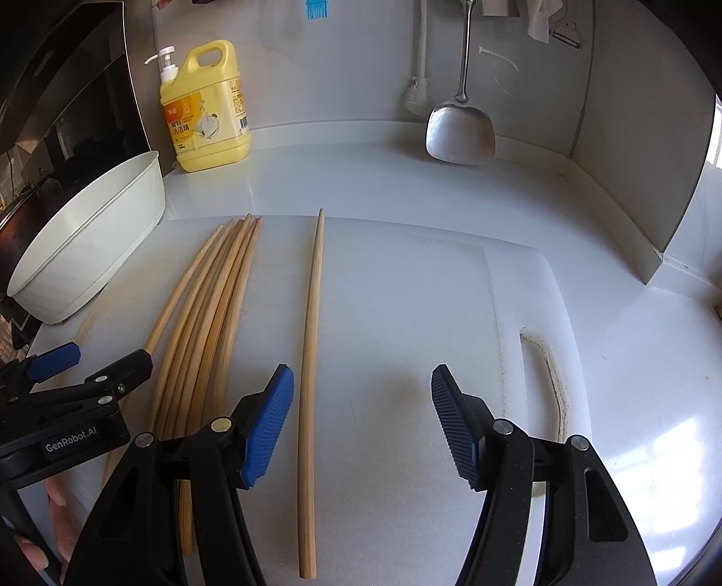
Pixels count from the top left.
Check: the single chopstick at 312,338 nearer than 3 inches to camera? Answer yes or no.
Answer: no
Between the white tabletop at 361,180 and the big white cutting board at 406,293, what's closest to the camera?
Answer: the big white cutting board
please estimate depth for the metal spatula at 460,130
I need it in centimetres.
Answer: 28.9 centimetres
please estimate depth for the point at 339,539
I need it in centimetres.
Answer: 8.5 centimetres
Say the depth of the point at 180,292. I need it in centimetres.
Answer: 17.5 centimetres
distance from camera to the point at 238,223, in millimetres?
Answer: 217 millimetres
